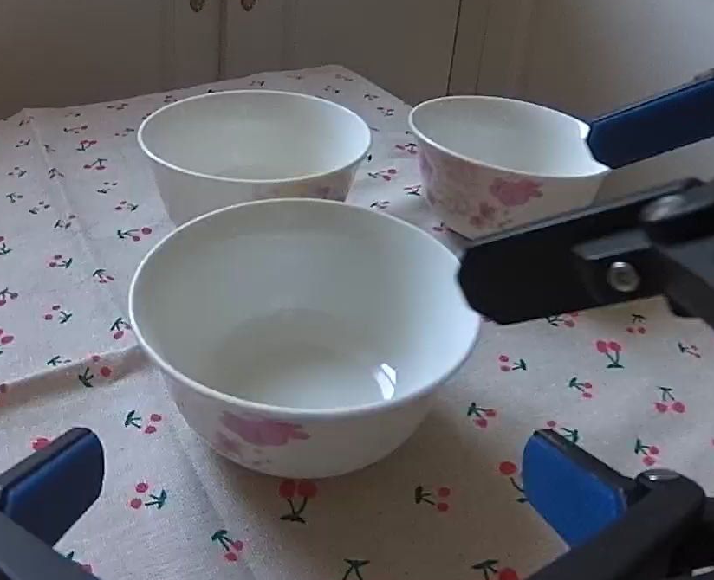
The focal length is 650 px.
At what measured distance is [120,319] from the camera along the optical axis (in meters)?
0.255

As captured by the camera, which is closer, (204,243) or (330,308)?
(204,243)

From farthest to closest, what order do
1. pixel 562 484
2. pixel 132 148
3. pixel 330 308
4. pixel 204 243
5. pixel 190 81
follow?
1. pixel 190 81
2. pixel 132 148
3. pixel 330 308
4. pixel 204 243
5. pixel 562 484

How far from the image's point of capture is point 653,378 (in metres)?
0.252

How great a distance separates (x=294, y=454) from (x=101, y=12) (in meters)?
0.627

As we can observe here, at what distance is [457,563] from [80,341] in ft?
0.546

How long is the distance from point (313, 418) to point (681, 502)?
0.311 ft

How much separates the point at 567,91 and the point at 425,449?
0.692m

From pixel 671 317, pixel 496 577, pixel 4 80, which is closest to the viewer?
pixel 496 577

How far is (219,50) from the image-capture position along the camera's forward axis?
2.397 ft

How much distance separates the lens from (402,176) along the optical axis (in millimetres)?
376

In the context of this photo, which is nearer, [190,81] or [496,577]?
[496,577]

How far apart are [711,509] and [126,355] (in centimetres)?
20.5

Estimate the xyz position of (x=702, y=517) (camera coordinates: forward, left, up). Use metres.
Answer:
(0.084, -0.053, -0.034)

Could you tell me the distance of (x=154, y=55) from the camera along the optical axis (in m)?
0.688

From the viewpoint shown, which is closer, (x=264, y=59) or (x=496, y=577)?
(x=496, y=577)

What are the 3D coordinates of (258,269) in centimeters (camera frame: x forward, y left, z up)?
(23.5, 3.6, 0.7)

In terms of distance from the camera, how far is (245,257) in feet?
0.761

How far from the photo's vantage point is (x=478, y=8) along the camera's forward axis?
86.2 centimetres

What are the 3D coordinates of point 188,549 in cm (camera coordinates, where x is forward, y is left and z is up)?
(17.4, 4.8, -7.6)

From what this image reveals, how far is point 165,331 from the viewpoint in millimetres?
197

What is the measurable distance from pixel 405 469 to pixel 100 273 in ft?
0.540

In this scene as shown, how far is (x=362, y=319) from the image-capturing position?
0.787ft
